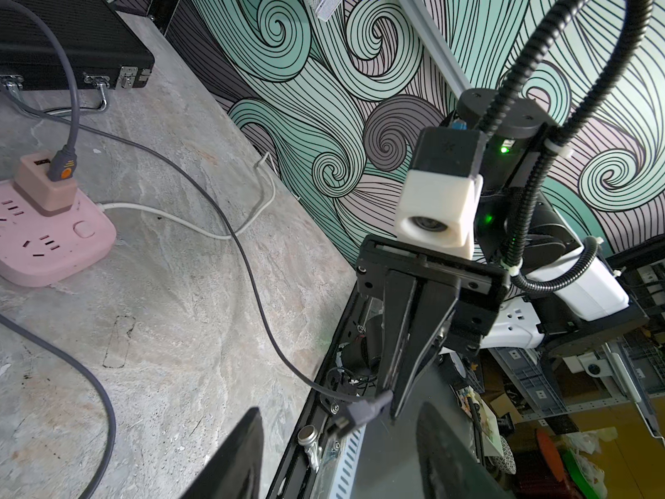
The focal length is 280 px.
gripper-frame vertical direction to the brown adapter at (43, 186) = up
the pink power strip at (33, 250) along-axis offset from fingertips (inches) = 7.0
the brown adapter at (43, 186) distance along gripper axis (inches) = 7.8
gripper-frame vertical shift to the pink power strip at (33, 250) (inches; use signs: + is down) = 1.1
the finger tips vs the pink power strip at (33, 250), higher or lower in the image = lower
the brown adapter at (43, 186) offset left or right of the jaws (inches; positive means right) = -11.0
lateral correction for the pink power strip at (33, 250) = left
